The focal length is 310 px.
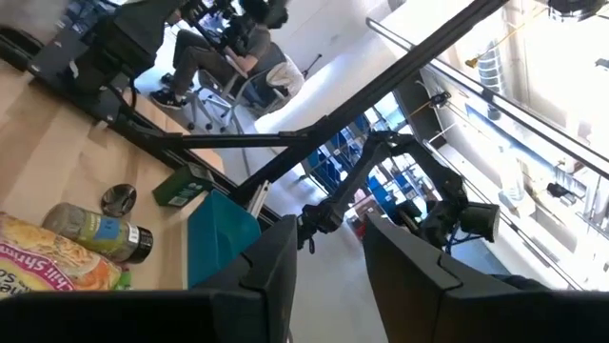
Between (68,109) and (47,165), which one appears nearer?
(47,165)

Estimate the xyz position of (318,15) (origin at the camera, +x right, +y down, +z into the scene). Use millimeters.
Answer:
(153, -2016, 3899)

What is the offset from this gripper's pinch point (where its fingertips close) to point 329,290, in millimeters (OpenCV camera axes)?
(230, 1165, 3046)

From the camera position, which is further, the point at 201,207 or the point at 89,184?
the point at 201,207

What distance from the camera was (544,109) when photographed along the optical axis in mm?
2909

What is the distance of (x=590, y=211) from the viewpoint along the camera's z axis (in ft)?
8.893

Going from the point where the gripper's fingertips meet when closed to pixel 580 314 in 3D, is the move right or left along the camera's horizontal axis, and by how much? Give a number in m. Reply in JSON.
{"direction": "right", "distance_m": 0.022}

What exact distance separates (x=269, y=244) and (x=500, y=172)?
15.402 feet

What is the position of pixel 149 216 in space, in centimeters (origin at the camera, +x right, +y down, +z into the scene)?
(-23.8, 6.4, 46.6)

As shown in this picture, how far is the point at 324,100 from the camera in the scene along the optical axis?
12.418 ft

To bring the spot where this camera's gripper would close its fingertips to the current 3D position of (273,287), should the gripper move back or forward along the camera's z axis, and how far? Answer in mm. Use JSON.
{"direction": "back", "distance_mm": 46}

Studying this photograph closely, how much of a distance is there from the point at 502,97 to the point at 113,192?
3011mm

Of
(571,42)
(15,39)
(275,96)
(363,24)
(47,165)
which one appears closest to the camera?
(47,165)

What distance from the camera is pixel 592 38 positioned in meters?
2.132

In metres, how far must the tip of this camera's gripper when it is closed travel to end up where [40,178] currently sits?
0.402

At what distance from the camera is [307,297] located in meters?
2.652

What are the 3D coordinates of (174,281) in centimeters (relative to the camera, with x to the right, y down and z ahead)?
(-18.3, 14.9, 42.7)

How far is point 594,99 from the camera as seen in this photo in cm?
228.6

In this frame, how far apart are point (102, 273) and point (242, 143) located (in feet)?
1.204

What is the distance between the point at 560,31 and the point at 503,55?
0.588 meters

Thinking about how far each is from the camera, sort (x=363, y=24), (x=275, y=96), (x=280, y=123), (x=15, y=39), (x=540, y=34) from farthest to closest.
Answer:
(x=363, y=24), (x=280, y=123), (x=275, y=96), (x=540, y=34), (x=15, y=39)

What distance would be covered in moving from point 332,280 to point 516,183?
2637 mm

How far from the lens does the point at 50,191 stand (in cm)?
35.5

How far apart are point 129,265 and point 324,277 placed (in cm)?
305.0

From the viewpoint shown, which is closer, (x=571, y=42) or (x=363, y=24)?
(x=571, y=42)

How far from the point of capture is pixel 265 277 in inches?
2.45

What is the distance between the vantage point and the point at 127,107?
0.538m
